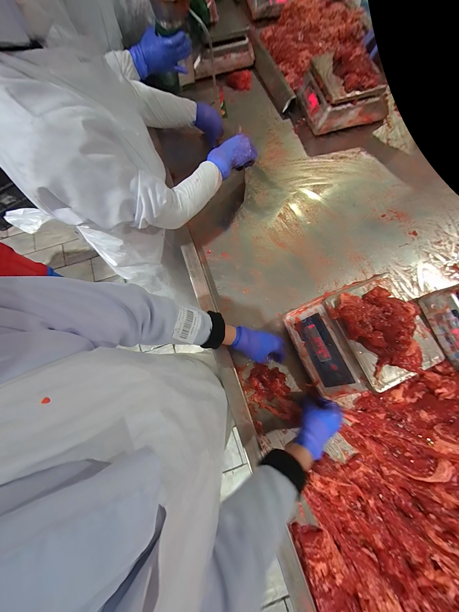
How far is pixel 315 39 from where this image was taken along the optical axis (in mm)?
824

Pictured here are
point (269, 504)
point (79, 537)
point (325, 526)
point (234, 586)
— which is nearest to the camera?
point (79, 537)

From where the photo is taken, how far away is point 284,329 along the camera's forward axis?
1.896 ft

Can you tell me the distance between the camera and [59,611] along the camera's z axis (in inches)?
3.93

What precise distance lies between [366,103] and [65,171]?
3.051 feet

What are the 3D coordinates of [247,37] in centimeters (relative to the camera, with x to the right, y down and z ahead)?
(6.8, -103.3, 80.5)

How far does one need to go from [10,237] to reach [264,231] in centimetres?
212.0

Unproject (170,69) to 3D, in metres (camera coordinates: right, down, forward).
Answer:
(-0.193, -0.777, 0.687)

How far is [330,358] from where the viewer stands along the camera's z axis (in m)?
0.471

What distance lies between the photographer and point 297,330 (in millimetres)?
524

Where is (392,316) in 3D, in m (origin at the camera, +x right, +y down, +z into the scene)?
(0.315, 0.021, 0.406)

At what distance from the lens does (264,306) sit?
1.963 ft

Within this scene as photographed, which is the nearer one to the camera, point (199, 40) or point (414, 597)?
point (414, 597)

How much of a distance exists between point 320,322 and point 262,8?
4.536 ft

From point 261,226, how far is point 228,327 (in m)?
0.387

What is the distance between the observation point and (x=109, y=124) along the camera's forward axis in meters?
0.390

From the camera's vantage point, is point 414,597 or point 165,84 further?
point 165,84

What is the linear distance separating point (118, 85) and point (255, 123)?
499mm

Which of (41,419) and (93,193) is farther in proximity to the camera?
(93,193)

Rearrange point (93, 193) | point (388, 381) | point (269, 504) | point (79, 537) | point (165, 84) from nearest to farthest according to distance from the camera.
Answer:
point (79, 537) < point (269, 504) < point (93, 193) < point (388, 381) < point (165, 84)

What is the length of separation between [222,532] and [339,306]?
41.8 centimetres

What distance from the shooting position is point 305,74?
762 mm

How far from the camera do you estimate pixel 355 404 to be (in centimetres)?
52.8
